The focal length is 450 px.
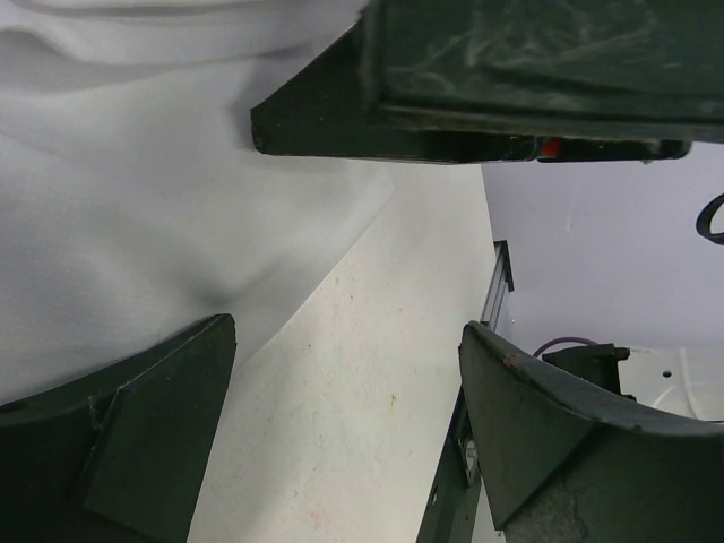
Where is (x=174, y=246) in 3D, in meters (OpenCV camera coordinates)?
(-0.060, -0.010, 0.143)

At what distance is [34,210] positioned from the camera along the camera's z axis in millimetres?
106

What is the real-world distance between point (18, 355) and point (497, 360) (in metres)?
0.11

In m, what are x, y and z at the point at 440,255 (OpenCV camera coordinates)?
(0.075, -0.020, 0.411)

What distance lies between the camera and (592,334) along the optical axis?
74.5 cm

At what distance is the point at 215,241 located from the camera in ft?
0.52

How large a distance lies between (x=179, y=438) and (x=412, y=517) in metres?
0.26

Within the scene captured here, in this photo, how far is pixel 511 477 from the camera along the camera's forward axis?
0.10 m

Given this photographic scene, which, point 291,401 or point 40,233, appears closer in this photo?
point 40,233

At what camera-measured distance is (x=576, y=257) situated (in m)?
0.69

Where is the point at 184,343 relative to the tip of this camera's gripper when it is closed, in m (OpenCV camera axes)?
(-0.040, 0.000, -0.035)

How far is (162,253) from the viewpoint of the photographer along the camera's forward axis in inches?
5.46

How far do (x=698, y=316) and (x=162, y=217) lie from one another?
30.65 inches

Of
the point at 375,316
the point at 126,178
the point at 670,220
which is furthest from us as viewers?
the point at 670,220

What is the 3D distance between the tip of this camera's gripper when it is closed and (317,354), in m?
0.07

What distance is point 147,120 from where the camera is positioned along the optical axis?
5.38 inches

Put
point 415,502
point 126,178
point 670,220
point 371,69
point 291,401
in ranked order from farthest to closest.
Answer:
point 670,220, point 415,502, point 291,401, point 126,178, point 371,69

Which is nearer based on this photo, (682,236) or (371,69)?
(371,69)

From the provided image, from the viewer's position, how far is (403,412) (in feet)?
1.01

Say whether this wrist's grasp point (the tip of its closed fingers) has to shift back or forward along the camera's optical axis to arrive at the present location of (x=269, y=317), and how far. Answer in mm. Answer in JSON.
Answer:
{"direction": "forward", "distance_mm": 34}

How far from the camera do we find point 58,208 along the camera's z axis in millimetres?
111

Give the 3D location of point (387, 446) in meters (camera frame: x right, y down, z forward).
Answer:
(0.018, 0.107, 0.281)

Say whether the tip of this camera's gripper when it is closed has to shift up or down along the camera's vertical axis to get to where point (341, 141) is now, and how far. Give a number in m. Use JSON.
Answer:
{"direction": "up", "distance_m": 0.059}

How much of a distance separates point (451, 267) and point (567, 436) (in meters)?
0.38

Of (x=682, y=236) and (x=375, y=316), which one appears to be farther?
(x=682, y=236)

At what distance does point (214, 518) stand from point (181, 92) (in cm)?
14.5

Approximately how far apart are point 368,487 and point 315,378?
8.7 centimetres
